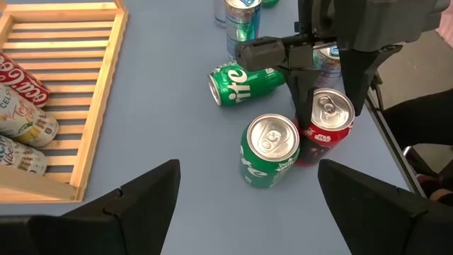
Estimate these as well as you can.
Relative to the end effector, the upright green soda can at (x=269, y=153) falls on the right.
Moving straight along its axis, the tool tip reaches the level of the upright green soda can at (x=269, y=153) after 12.2 centimetres.
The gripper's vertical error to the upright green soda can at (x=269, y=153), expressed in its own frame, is 5.1 centimetres down.
